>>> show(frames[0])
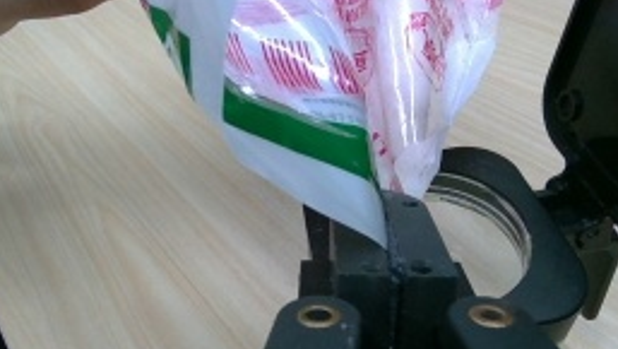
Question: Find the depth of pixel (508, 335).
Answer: About 0.067m.

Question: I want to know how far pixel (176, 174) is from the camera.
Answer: It's roughly 0.311m from the lens.

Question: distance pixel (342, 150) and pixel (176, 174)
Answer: Just about 0.231m.

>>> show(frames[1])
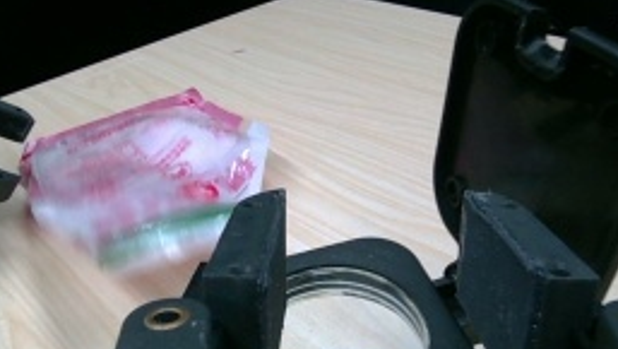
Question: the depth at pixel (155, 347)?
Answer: I'd say 0.064m.

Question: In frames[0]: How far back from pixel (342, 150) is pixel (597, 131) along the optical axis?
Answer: Depth difference is 0.054m.

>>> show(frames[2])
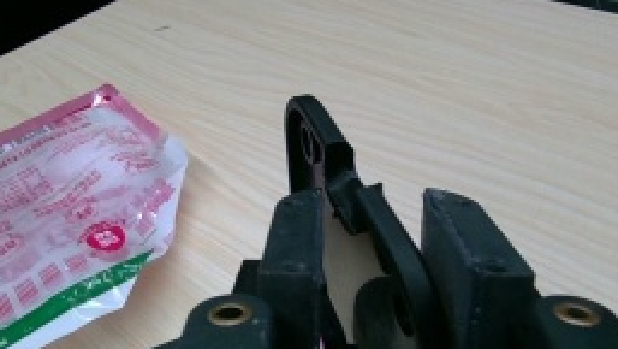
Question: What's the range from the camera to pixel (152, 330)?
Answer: Approximately 0.266m.

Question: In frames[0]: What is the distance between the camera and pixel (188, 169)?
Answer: 0.314m from the camera.

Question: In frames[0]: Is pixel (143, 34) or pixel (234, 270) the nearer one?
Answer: That would be pixel (234, 270).

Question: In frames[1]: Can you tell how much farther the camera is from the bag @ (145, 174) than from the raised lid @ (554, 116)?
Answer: by 0.212m

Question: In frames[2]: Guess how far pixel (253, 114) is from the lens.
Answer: That's 0.399m.

